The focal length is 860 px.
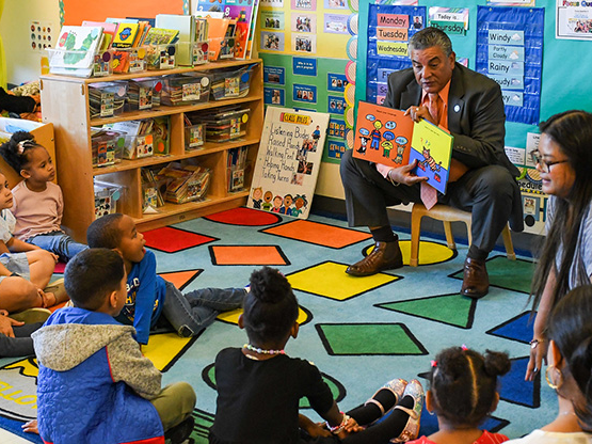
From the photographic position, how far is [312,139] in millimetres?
5214

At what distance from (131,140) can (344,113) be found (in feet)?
4.10

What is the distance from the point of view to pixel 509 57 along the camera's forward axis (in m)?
4.33

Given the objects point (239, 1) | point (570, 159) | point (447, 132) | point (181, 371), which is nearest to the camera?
point (570, 159)

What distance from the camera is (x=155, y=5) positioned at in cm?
565

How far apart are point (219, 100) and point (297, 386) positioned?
3227 mm

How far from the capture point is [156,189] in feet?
16.4

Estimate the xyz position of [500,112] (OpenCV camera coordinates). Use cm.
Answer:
(96, -51, 401)

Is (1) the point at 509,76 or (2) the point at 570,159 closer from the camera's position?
(2) the point at 570,159

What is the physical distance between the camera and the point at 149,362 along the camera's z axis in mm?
2443

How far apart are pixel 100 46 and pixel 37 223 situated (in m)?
0.98

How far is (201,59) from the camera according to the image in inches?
197

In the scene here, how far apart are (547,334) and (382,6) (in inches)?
134

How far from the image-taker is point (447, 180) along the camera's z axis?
385 centimetres

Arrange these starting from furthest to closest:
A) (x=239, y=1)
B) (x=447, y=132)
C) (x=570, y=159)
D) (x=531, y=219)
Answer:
(x=239, y=1), (x=531, y=219), (x=447, y=132), (x=570, y=159)

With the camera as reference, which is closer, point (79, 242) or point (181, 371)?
point (181, 371)

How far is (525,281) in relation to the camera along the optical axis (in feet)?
13.3

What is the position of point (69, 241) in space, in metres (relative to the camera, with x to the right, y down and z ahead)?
(-1.09, 0.10, 4.17)

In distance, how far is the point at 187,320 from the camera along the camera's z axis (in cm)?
339

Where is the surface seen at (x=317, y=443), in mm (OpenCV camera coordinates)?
(58, 599, 2318)

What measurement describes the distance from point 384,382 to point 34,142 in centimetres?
232

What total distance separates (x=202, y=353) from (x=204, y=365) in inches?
4.3

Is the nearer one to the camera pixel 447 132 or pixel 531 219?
pixel 447 132
